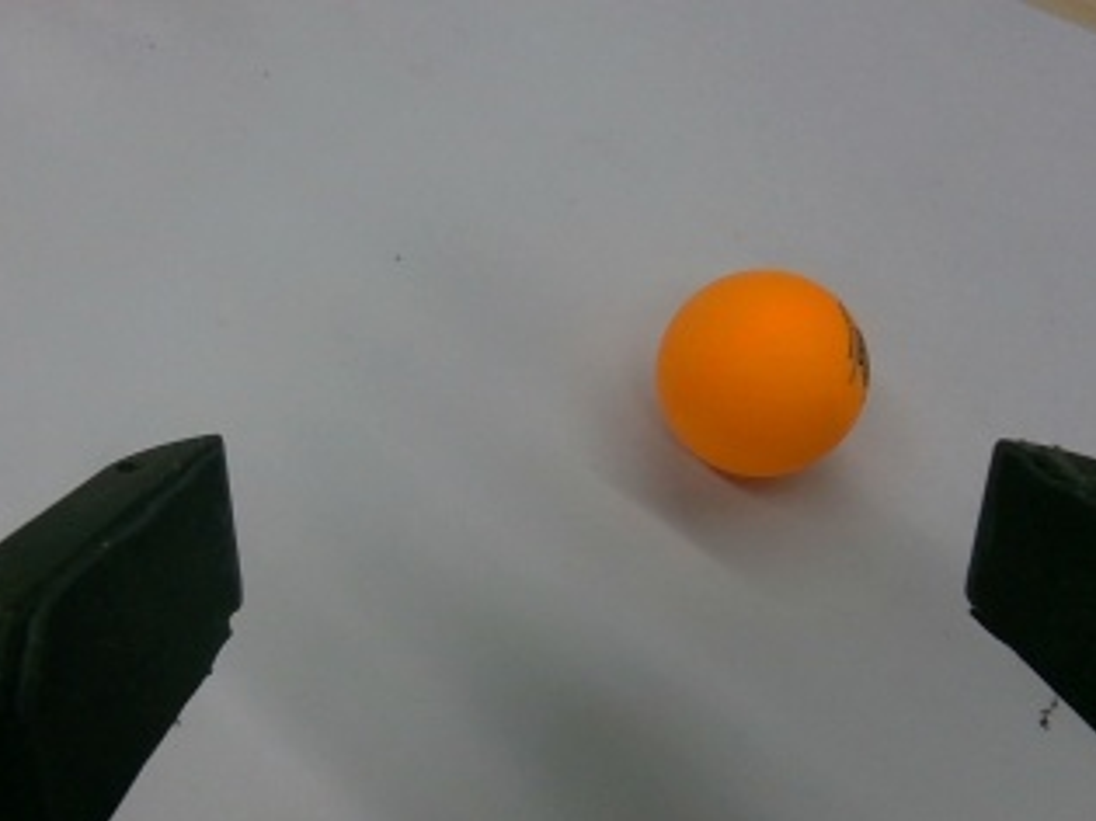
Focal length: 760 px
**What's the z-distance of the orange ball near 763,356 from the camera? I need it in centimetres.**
about 13.1 cm

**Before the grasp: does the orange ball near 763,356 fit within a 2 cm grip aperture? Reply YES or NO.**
NO

